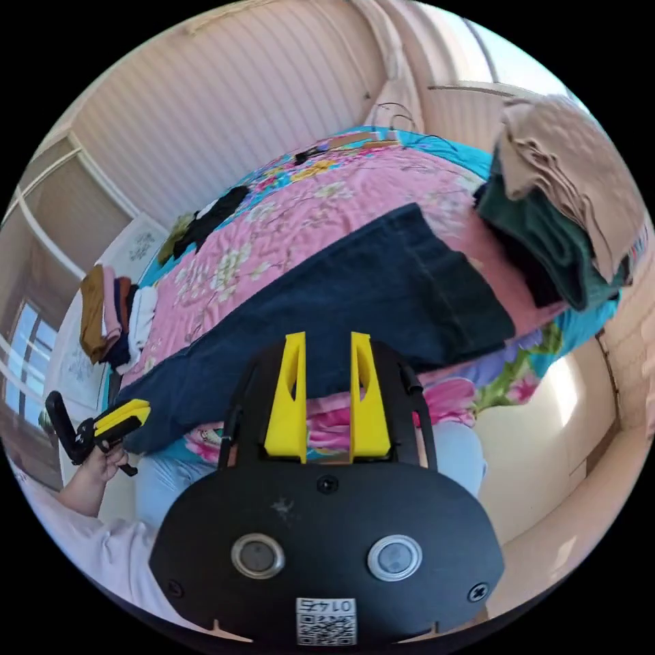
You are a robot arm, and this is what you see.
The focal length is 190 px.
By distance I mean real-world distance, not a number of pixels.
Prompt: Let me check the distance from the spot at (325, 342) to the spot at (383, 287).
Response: approx. 11.2 cm

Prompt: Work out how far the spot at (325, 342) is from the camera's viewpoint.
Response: approx. 25.9 cm

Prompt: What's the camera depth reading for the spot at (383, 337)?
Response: approx. 23.3 cm

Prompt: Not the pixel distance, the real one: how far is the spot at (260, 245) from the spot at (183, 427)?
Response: approx. 48.9 cm

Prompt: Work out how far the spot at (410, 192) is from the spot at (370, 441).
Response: approx. 53.0 cm

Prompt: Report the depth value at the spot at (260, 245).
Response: approx. 48.4 cm

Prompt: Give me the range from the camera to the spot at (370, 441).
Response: approx. 6.0 cm

